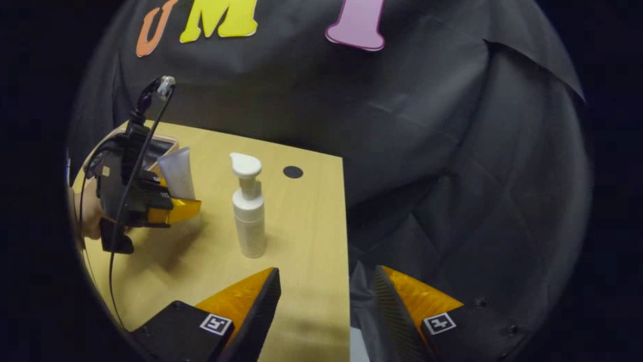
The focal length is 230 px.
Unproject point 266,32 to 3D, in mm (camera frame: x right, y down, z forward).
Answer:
(-165, -509, 537)

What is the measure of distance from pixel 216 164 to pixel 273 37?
0.46 metres

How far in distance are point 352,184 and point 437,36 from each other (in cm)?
68.8

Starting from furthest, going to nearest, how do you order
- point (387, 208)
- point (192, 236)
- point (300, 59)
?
point (387, 208) > point (300, 59) > point (192, 236)

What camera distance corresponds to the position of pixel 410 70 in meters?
0.60

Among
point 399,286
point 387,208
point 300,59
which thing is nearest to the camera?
point 399,286

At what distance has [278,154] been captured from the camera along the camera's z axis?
69.7 cm

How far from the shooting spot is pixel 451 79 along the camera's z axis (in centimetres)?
59.7

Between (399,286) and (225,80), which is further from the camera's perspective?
(225,80)

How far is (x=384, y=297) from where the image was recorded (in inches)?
4.56

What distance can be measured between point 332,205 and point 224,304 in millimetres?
469

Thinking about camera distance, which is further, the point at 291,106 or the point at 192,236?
the point at 291,106

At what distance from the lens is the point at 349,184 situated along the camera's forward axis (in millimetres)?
868

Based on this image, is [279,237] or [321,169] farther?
[321,169]

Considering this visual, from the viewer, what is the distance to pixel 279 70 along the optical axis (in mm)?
613

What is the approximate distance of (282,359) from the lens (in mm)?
223

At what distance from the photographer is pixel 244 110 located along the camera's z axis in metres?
0.70

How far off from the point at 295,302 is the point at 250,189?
0.718 feet

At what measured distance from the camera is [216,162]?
1.938ft

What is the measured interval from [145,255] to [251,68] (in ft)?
2.09

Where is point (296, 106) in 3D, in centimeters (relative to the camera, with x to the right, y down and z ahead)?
(-7.9, -26.7, 68.7)

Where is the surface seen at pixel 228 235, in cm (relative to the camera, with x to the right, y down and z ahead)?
(-18.0, 11.8, 40.5)

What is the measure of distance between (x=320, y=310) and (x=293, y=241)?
16.6 centimetres
